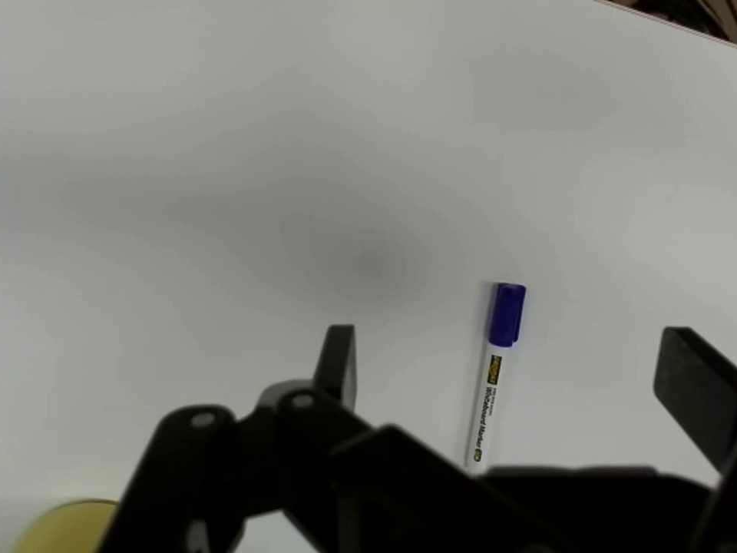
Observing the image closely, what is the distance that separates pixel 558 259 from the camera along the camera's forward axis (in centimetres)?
35.1

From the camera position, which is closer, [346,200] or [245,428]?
[245,428]

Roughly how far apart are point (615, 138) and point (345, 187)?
6.59 inches

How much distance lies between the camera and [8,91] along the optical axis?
285mm

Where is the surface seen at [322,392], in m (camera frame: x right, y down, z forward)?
(-0.010, 0.025, 0.121)

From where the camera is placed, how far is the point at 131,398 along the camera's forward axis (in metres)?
0.336

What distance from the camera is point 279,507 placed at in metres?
0.119

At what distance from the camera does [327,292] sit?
33.5 cm

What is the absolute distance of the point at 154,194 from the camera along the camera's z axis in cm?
30.7

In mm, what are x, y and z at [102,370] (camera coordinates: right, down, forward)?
(-150, 53, 329)

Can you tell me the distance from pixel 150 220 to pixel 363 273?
0.394 feet

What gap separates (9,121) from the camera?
289 millimetres

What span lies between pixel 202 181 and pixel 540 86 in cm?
19.7

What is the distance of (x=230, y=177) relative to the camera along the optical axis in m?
0.310

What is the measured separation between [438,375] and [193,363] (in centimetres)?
15.0

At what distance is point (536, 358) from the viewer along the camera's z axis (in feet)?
1.203

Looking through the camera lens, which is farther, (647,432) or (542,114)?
(647,432)

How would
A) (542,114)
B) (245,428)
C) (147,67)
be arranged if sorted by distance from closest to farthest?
1. (245,428)
2. (147,67)
3. (542,114)

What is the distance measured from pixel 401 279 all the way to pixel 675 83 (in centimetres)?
20.5

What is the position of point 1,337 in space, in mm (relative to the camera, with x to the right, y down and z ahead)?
(-196, 33, 316)

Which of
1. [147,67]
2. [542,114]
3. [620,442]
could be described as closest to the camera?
[147,67]

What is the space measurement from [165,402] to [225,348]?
0.158 ft

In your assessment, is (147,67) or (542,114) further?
(542,114)
